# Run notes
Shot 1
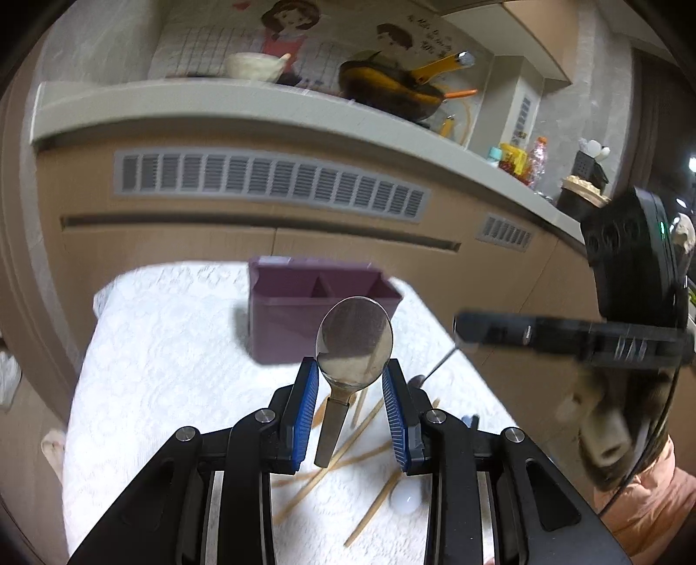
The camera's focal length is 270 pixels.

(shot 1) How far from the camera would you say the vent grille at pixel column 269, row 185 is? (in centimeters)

39.2

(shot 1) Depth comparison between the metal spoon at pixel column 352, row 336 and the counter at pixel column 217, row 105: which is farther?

counter

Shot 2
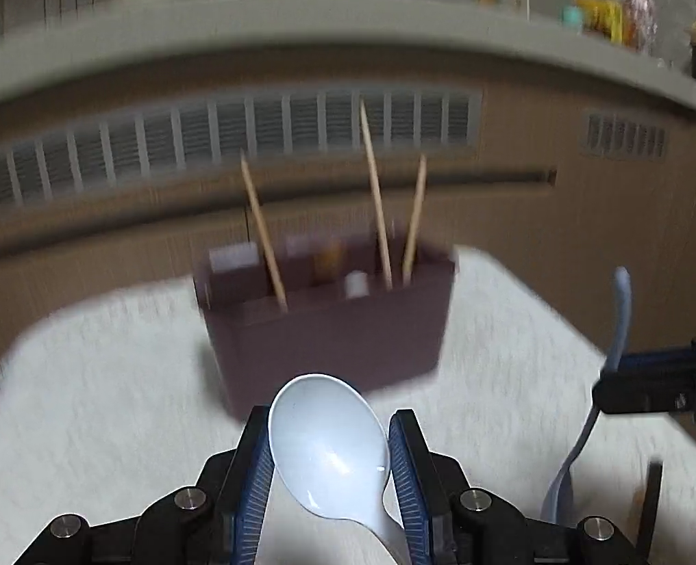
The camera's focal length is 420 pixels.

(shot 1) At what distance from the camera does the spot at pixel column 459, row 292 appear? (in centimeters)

72.6

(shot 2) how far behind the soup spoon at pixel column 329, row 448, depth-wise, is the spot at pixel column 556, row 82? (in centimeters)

37.2

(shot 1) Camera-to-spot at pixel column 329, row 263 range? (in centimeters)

36.0

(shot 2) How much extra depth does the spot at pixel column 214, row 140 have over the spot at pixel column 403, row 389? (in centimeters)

5.7

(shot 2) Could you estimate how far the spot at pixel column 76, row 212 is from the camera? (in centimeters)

37.3

